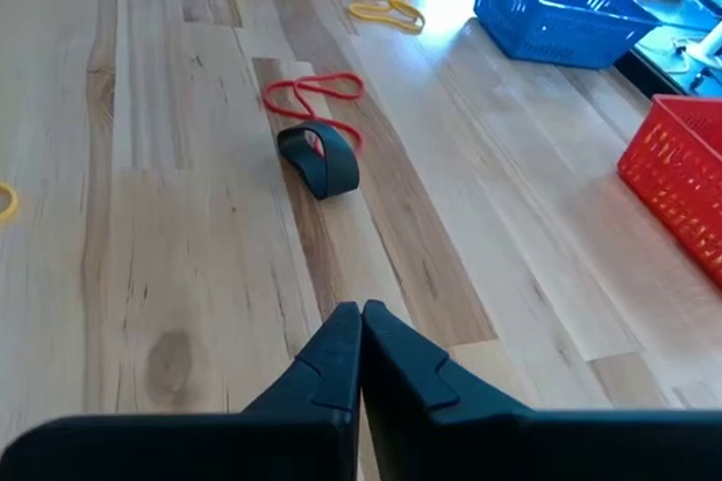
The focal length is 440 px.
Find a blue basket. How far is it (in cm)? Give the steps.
Pixel: (575, 33)
Edge pixels: (490, 34), (645, 34)
Apparent size = 645 − 490 = 155 px
True size ≈ 14.5 cm
Distance from the camera = focal length × true size / apparent size = 440 × 14.5 / 155 = 41.2 cm
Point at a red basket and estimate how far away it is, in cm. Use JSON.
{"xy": [684, 163], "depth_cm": 29.1}
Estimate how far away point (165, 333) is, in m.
0.177
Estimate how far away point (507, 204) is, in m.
0.284
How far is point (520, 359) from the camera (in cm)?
21.2
